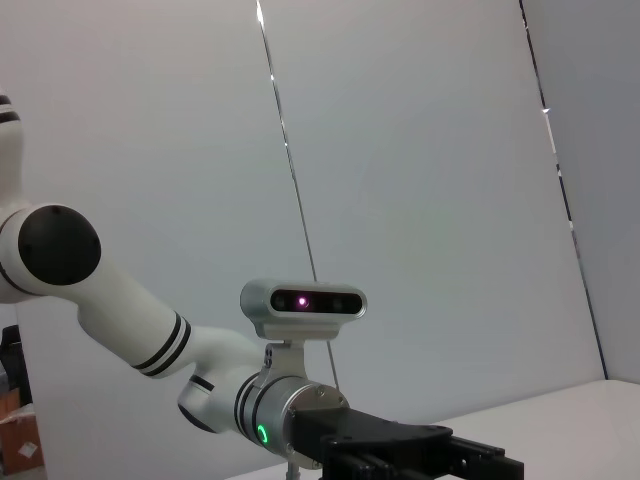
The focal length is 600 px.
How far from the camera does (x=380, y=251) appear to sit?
0.89 meters

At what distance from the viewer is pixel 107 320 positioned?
484 millimetres

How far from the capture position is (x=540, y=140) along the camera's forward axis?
935 millimetres

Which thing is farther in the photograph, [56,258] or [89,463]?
[89,463]

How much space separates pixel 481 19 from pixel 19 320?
0.79 meters

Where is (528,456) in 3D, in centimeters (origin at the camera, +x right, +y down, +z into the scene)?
(21.9, 23.4, 66.3)

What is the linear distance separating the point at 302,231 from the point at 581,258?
0.43 meters

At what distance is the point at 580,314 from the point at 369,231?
350 mm

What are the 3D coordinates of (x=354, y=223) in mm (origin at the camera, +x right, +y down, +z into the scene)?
(41, -26, 881)

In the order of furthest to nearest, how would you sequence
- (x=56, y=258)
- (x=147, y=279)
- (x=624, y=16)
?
(x=147, y=279) > (x=624, y=16) > (x=56, y=258)

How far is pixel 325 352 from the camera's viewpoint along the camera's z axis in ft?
2.84

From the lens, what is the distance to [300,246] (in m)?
0.87

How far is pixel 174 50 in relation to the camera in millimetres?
854

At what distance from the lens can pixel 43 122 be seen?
2.683 feet

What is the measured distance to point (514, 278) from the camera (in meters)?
0.92

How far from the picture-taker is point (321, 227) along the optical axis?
873 millimetres

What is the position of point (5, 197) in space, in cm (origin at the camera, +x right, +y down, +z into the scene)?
(-23.8, -3.2, 45.4)

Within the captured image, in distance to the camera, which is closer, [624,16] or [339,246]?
[624,16]

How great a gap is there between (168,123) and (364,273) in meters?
0.35

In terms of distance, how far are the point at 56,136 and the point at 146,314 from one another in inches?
17.03

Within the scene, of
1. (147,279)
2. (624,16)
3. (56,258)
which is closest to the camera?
(56,258)

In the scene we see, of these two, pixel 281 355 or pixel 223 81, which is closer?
pixel 281 355

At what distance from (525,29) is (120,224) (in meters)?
0.67
